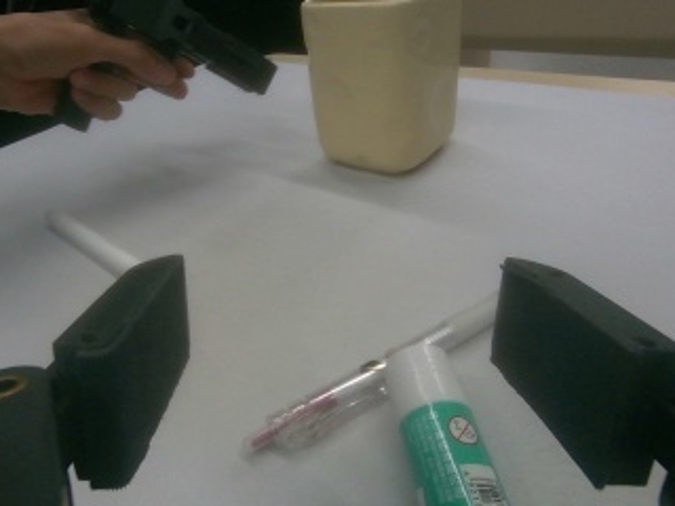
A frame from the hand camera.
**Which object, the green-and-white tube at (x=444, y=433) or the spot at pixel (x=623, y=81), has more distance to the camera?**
The spot at pixel (x=623, y=81) sits farther back.

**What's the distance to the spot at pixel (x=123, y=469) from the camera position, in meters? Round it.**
Its depth is about 0.07 meters.

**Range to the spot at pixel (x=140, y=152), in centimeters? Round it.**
I'd say 41 centimeters.

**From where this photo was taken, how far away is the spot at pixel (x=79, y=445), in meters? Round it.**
0.06 meters.

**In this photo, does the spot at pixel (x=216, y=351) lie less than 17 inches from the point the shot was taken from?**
yes

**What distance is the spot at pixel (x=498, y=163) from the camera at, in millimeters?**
About 327 millimeters from the camera.

